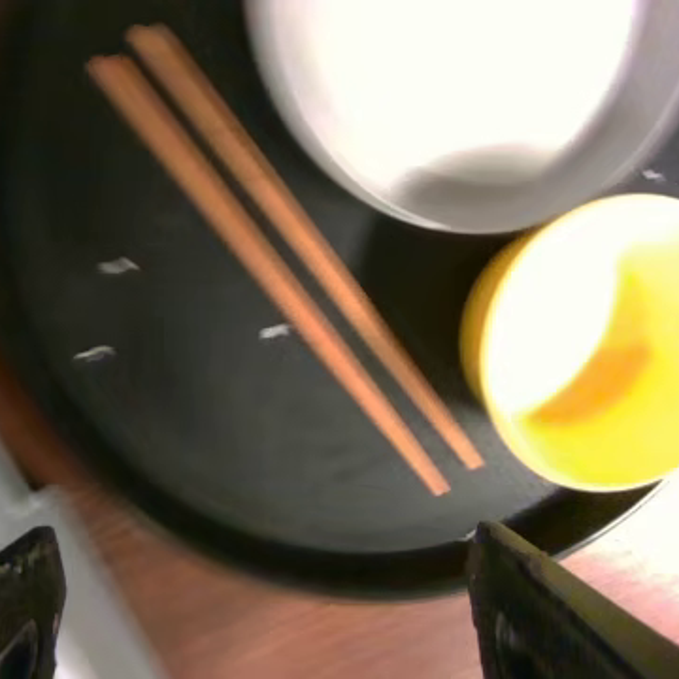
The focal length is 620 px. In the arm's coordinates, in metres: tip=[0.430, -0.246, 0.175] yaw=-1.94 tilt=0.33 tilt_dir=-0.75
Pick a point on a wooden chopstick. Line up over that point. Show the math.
Wooden chopstick: at (121, 82)
Going straight down, the gripper lands at: (219, 356)
Offset right in the picture ≈ -0.040 m
Offset up in the picture ≈ 0.113 m
Picture right, in the arm's axes = (cos(yaw), sin(yaw)) = (cos(-1.94), sin(-1.94)) = (-0.361, -0.933)
Picture up, in the arm's axes = (-sin(yaw), cos(yaw)) = (0.933, -0.361)
Move = offset right × picture right + offset up × picture up = -0.040 × (-0.361, -0.933) + 0.113 × (0.933, -0.361) = (0.120, -0.003) m
Target = tip + move = (0.430, -0.246) + (0.120, -0.003) = (0.550, -0.249) m
Distance to move = √(0.120² + (-0.003)²) = 0.120 m
Already lined up (within 0.02 m)? 0.120 ≥ 0.02, so no
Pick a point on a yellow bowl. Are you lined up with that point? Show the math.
Yellow bowl: at (615, 338)
Going straight down, the gripper lands at: (219, 356)
Offset right in the picture ≈ 0.188 m
Offset up in the picture ≈ 0.006 m
Picture right, in the arm's axes = (cos(yaw), sin(yaw)) = (cos(-1.94), sin(-1.94)) = (-0.361, -0.933)
Picture up, in the arm's axes = (-sin(yaw), cos(yaw)) = (0.933, -0.361)
Move = offset right × picture right + offset up × picture up = 0.188 × (-0.361, -0.933) + 0.006 × (0.933, -0.361) = (-0.062, -0.178) m
Target = tip + move = (0.430, -0.246) + (-0.062, -0.178) = (0.368, -0.424) m
Distance to move = √((-0.062)² + (-0.178)²) = 0.188 m
Lined up (within 0.02 m)? 0.188 ≥ 0.02, so no
